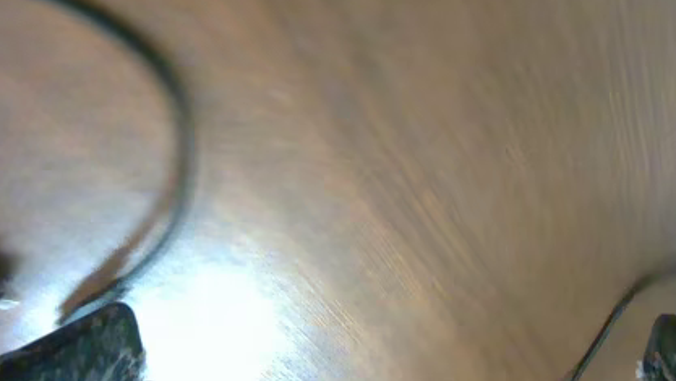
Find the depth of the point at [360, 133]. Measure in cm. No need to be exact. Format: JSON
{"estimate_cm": 29}
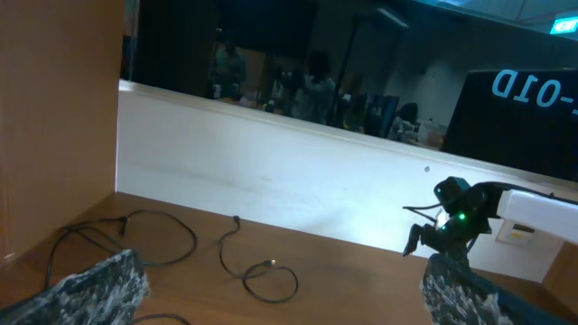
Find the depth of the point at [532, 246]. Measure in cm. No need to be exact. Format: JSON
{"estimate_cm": 106}
